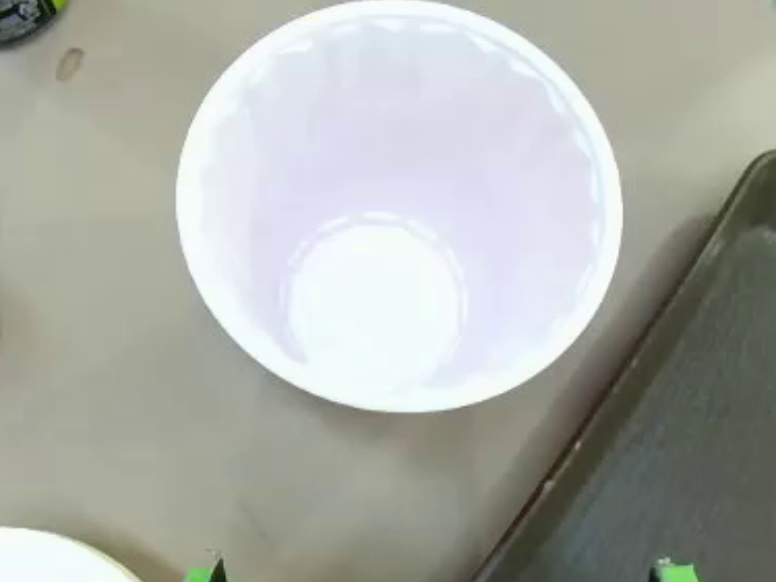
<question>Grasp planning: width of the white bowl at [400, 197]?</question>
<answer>9.6 centimetres or so.</answer>
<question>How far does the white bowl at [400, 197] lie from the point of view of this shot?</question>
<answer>That's 23.7 centimetres.</answer>
